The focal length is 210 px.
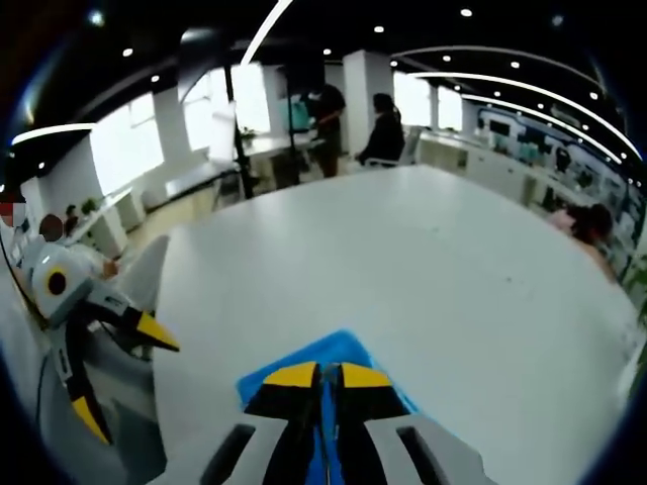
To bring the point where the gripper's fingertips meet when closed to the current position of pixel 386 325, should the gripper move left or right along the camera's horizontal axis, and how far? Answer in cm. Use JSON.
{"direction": "right", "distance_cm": 7.6}

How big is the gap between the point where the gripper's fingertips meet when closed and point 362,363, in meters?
0.07

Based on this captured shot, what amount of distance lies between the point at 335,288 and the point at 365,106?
12.582 feet

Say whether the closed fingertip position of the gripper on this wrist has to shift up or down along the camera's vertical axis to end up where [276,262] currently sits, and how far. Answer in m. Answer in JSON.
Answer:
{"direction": "up", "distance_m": 0.055}

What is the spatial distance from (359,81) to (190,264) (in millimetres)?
4018

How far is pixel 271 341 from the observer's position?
257mm

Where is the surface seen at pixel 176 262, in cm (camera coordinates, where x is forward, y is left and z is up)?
(41.6, 35.3, -0.8)

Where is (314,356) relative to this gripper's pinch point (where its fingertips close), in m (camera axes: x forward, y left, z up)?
(0.070, 0.015, -0.034)

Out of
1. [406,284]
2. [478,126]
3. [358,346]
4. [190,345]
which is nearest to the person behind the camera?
[358,346]

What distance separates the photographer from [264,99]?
2912 mm

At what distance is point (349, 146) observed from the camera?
145.60 inches

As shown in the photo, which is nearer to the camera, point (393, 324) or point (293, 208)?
point (393, 324)

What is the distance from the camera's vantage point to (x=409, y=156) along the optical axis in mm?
1617

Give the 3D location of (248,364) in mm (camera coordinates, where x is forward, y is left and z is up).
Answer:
(230, 96, -130)

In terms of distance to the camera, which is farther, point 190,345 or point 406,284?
point 406,284

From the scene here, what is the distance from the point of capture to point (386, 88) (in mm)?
2943

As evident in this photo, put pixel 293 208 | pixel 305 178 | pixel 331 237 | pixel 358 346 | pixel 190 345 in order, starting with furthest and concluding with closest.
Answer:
pixel 305 178, pixel 293 208, pixel 331 237, pixel 190 345, pixel 358 346

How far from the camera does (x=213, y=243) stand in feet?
1.53

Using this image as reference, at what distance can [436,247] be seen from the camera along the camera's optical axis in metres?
0.39

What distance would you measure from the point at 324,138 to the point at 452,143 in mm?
1845

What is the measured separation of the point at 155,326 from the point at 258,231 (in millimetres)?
365

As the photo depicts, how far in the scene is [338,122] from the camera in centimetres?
213.3

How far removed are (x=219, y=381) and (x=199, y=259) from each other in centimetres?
29.9

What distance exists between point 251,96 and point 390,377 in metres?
4.18

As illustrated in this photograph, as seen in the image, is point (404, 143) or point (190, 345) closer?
point (190, 345)

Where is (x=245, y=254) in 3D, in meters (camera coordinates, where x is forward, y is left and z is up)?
(0.418, 0.166, 0.010)

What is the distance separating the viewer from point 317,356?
0.20 m
